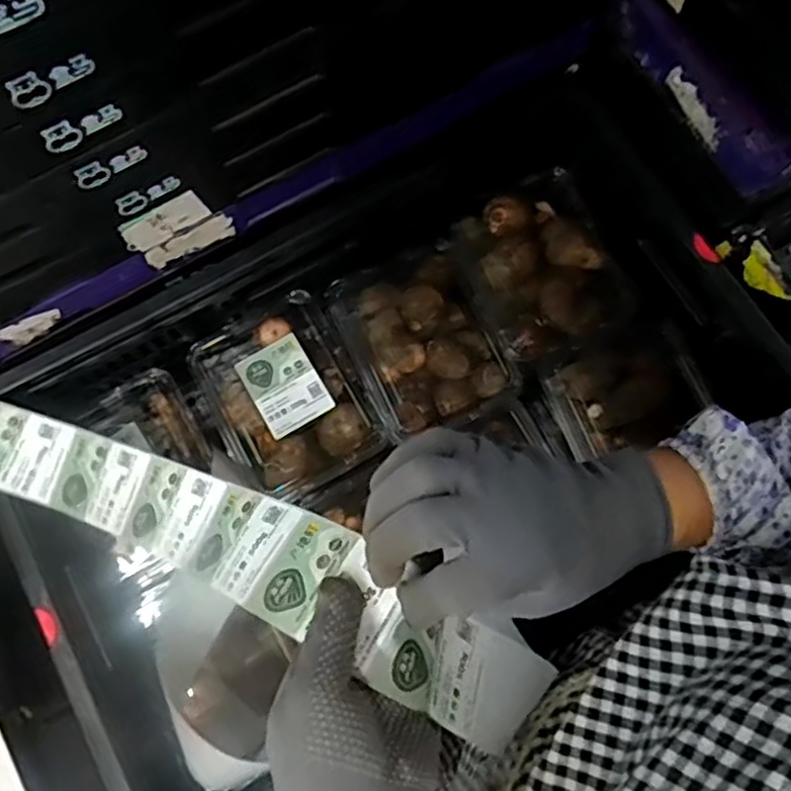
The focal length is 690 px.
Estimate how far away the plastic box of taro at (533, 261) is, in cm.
66.3
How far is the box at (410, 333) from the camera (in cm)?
64.4
